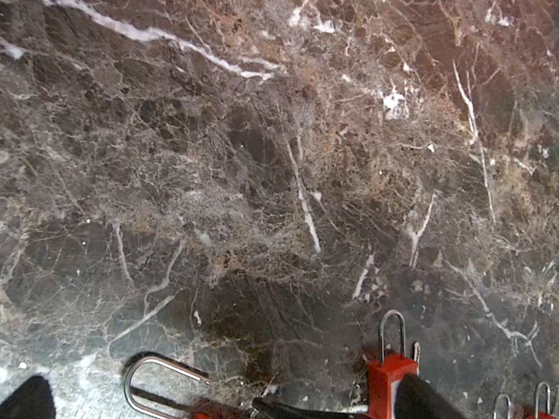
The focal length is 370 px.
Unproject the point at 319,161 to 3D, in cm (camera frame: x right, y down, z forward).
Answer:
(2.9, -3.6, 29.7)

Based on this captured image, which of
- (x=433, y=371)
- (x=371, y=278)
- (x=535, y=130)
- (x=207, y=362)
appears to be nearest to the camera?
(x=207, y=362)

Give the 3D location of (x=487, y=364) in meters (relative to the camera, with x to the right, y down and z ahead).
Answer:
(0.216, 0.153, 0.448)

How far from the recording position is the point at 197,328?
247 millimetres

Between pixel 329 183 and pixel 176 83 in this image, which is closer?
pixel 176 83

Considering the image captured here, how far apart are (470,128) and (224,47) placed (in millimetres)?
281

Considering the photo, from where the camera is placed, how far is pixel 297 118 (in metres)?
0.282

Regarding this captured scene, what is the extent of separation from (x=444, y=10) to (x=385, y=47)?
9.1 cm

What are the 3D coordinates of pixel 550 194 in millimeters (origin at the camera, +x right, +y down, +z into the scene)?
(321, -20, 506)

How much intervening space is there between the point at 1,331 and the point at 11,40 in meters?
0.145

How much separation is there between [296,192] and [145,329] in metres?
0.140

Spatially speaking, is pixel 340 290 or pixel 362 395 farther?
pixel 362 395

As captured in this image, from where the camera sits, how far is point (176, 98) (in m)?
0.226

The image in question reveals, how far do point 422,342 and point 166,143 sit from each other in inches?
11.83

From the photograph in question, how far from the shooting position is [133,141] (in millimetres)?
212

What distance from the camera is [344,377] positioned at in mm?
327

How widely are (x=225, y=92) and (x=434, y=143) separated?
8.83 inches

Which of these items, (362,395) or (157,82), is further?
(362,395)

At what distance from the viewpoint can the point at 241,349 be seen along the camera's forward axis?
0.268 m

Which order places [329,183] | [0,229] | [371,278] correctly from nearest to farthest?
[0,229]
[329,183]
[371,278]

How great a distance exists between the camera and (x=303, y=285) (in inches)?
11.66

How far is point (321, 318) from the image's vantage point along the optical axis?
0.309 m

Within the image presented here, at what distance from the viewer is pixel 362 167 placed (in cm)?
32.3
